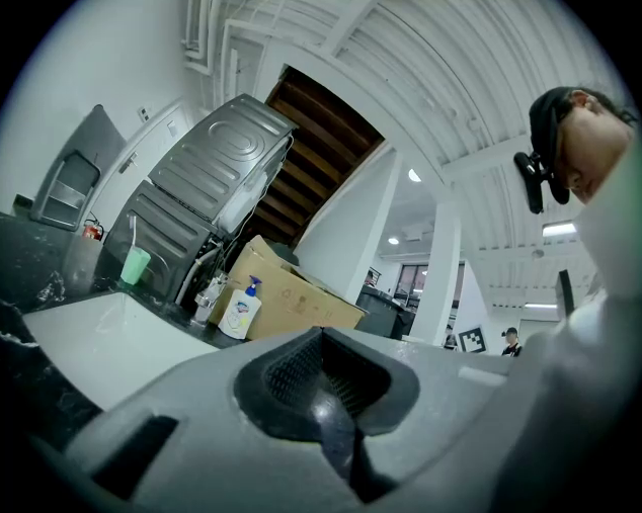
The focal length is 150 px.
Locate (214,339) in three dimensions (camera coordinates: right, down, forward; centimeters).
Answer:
(-29.4, 23.1, 34.3)

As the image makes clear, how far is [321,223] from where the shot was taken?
7.114ft

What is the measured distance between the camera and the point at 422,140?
115.6 centimetres

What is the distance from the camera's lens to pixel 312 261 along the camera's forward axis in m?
1.645

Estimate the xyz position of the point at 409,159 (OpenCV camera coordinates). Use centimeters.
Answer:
(92.6, -101.4, 129.9)

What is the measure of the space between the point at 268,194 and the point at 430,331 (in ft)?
8.127

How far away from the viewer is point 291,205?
216.8 cm

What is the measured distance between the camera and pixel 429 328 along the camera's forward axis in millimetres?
1068

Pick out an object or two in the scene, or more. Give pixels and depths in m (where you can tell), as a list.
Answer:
- green cup (135, 266)
- white pump bottle (240, 309): 0.413 m

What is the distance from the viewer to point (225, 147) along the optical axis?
64.5cm

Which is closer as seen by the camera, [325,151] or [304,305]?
[304,305]

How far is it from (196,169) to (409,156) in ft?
5.872

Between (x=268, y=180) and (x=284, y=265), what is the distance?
0.710m

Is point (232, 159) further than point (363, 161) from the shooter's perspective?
No

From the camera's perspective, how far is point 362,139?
4.528ft

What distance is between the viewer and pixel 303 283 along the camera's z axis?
0.526 m

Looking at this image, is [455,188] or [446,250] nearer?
[446,250]

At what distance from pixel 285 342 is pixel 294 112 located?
2.013 m
